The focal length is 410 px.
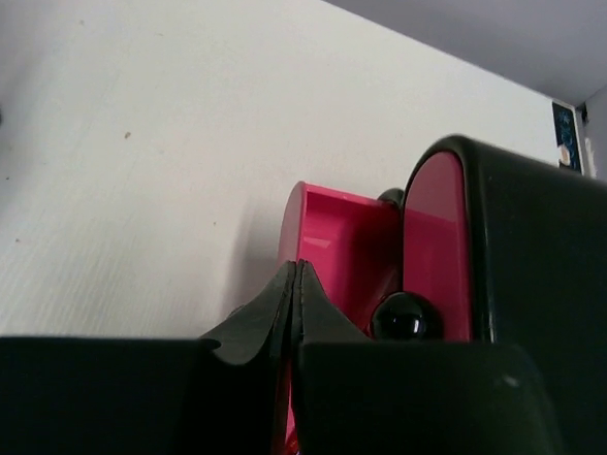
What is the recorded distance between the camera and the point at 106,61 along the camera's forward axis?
351mm

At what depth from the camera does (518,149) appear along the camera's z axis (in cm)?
46.6

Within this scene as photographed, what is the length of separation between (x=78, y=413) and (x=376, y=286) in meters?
0.232

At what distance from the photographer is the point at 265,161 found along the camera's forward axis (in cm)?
35.9

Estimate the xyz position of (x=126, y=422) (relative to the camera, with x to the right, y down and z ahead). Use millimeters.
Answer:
(-13, 15, 30)

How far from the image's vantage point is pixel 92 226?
0.972ft

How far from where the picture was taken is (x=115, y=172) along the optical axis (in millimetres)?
316

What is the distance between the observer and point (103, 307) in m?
0.278

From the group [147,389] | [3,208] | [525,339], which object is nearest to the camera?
[147,389]

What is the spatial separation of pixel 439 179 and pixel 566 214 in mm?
57

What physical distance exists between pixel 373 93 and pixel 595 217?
0.954 ft

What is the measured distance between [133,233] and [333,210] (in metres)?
0.155

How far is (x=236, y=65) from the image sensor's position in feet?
1.279

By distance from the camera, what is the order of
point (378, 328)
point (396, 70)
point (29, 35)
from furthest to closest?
point (396, 70)
point (29, 35)
point (378, 328)

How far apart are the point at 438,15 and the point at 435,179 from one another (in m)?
0.409

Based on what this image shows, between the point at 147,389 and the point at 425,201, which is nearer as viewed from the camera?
the point at 147,389

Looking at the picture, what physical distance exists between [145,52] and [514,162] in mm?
329

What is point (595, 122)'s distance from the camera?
0.547 m

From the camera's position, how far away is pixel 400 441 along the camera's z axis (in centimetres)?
2.9

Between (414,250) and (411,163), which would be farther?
(411,163)

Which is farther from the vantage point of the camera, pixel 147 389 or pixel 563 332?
pixel 563 332

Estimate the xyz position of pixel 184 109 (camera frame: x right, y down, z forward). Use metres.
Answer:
(-0.104, -0.103, 0.355)

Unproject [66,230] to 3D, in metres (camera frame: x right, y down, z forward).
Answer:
(-0.169, 0.002, 0.290)
